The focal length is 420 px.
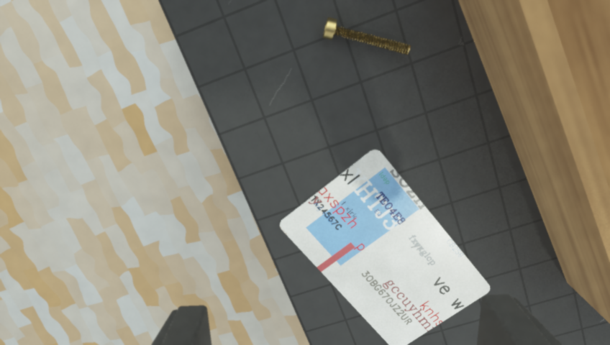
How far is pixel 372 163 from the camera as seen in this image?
0.565 ft

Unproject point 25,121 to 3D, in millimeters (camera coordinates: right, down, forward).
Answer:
(-726, -134, 1089)

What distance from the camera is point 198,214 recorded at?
1.155 metres

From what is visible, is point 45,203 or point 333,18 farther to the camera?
point 45,203

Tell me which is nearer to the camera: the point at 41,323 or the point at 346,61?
the point at 346,61

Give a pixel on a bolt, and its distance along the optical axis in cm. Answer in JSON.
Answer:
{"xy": [363, 37], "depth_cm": 15.3}

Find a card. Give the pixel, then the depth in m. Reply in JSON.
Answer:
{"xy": [384, 251], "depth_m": 0.184}

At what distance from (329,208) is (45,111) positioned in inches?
44.91

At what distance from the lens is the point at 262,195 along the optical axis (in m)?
0.179

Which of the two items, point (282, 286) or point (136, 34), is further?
point (282, 286)

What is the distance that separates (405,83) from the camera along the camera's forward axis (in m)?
0.163

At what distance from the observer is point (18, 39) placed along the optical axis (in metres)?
1.028

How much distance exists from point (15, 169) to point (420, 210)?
126.2 centimetres

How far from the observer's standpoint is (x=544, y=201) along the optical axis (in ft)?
0.546

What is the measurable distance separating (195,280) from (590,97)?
119.2 cm

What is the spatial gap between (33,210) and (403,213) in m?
1.271

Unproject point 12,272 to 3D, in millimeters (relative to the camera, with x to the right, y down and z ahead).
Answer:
(-855, 291, 1225)

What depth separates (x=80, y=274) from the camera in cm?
122.2

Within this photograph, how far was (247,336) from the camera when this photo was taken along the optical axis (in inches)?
50.04
